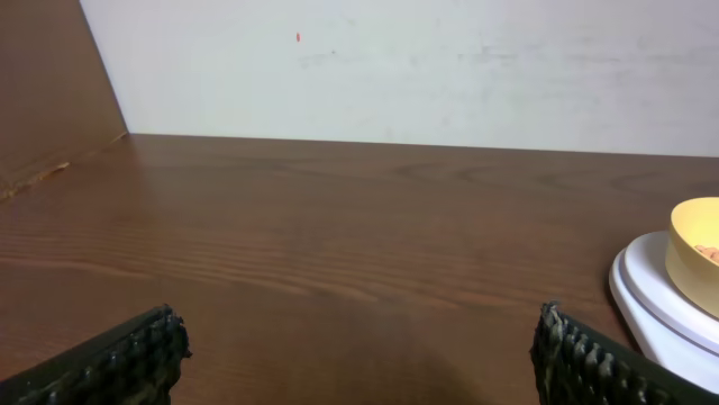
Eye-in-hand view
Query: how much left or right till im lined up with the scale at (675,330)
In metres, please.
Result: About 0.223 meters to the right, I think.
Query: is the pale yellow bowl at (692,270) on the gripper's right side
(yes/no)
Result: yes
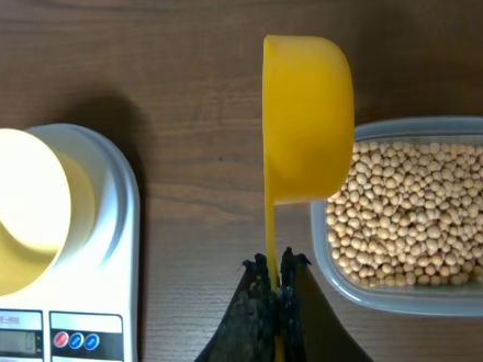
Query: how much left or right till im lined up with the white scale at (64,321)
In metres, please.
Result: About 0.171 meters to the left, I think.
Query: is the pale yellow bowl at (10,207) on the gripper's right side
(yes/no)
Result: no
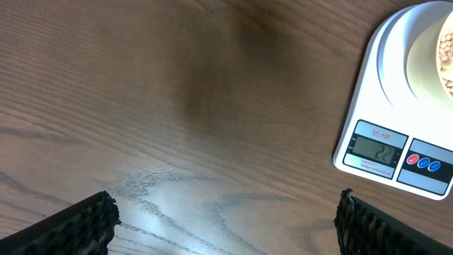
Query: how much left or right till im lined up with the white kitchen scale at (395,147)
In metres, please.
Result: About 0.195 meters to the right, I think.
